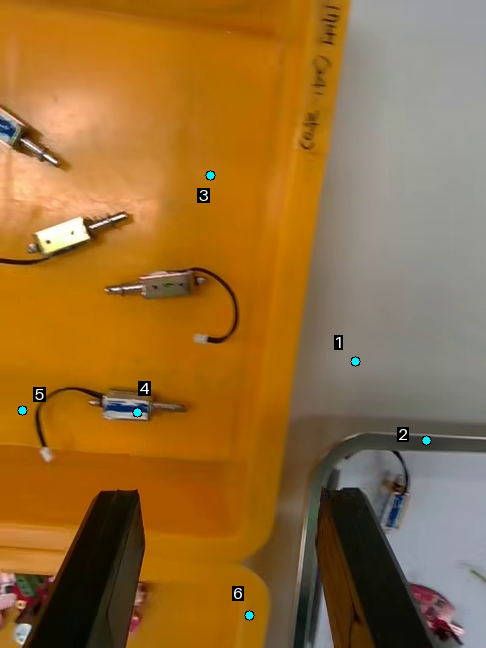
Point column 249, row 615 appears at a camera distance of 221 mm.
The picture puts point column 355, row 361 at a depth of 266 mm.
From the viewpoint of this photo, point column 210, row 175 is 238 mm away.
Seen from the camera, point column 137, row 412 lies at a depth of 250 mm.
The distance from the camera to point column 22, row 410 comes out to 262 mm.
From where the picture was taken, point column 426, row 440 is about 245 mm away.
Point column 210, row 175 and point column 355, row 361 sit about 152 mm from each other.
